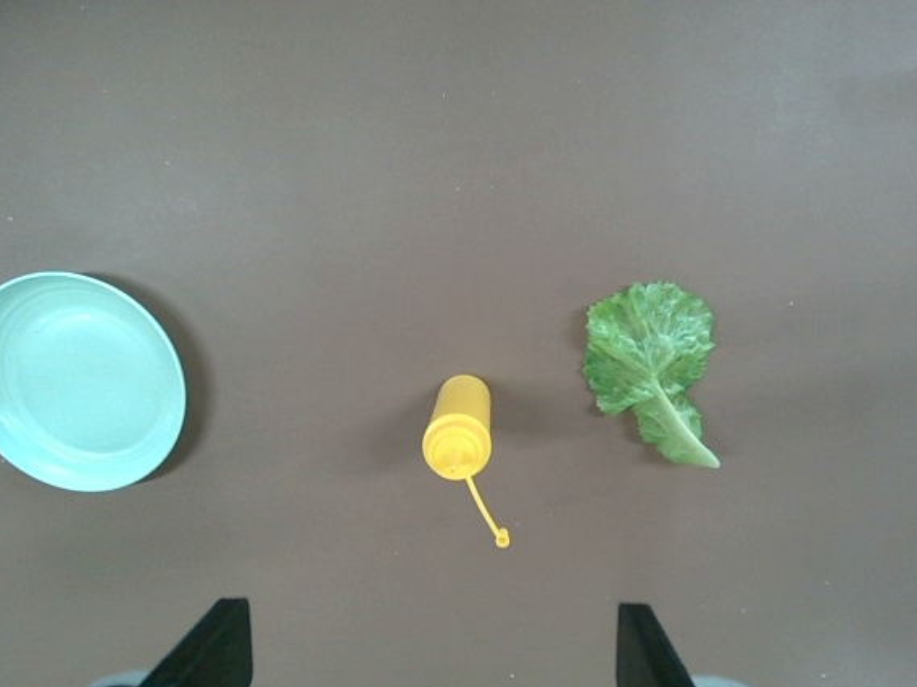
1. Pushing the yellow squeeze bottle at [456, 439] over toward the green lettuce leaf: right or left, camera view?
right
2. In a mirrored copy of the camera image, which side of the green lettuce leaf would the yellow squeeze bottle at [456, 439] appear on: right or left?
right
